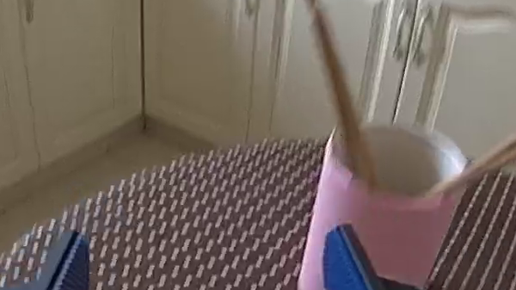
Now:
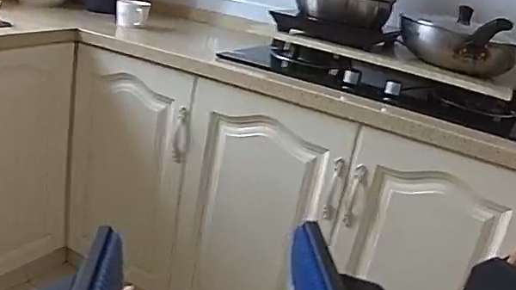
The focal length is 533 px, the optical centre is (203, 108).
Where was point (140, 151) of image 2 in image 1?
[213, 8]
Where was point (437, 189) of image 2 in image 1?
[500, 27]
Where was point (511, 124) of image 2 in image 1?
out of view
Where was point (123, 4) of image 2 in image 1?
out of view
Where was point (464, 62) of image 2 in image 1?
out of view
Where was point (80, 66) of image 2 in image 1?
out of view
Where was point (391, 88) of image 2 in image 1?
out of view
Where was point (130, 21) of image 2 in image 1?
out of view
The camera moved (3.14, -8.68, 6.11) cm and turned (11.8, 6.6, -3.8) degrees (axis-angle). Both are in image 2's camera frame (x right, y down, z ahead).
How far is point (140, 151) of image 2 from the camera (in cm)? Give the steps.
In image 1: (213, 8)
Lens distortion: small
With the camera's turn undone = (213, 8) rotated by (-11.8, -6.6, 3.8) degrees = (155, 118)
Shift in y = 118 - 151 = -33 px
Pixels from centre = 118 - 108 = 10 px
Depth = (focal length × move down - pixels from centre × move ahead) / shift = (533 × (-8.68) - 10 × 6.11) / (-33) = (-4626.44 - 61.1) / (-33) = -4687.54 / (-33) = 142.0 cm
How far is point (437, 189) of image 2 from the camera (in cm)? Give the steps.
In image 1: (500, 27)
Lens distortion: too large to triangulate
Depth ≈ 98.8 cm
